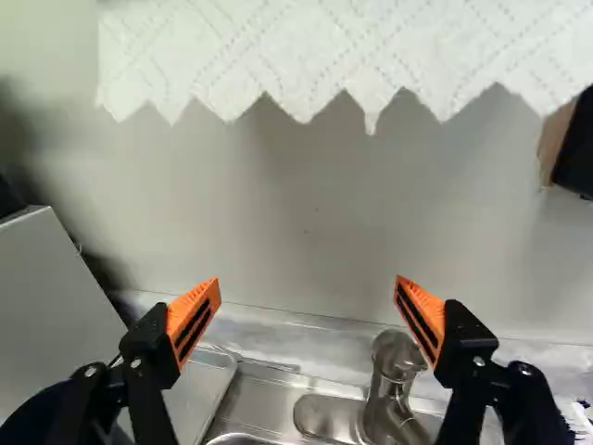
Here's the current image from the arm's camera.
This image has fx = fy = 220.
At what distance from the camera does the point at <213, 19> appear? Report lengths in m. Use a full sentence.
The z-distance from the camera to the point at <213, 19> is 0.070 m.

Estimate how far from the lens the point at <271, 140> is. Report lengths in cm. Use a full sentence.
From the lens, the point at <271, 140> is about 26.9 cm away.

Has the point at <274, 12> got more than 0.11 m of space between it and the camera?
no

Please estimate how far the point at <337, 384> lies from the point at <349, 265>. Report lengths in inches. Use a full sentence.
In the real scene, the point at <337, 384> and the point at <349, 265> are separated by 8.6 in, point to point.

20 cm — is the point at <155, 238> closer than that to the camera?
no

